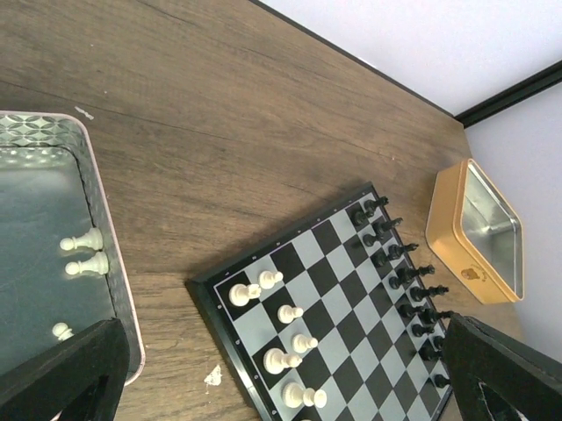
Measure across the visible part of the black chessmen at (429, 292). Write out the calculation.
Real size: about 4.1 cm
Edges: (410, 294), (446, 292)
Apparent size = sqrt((446 - 410)^2 + (294 - 292)^2) = 36 px
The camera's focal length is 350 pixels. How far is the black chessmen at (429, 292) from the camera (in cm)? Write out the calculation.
Distance = focal length * real size / apparent size = 350 * 4.1 / 36 = 39.9 cm
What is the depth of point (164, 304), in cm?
26.5
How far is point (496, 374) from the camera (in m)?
0.073
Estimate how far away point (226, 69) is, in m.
0.385
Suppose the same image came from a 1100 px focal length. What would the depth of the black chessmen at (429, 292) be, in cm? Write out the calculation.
Distance = focal length * real size / apparent size = 1100 * 4.1 / 36 = 125.3 cm
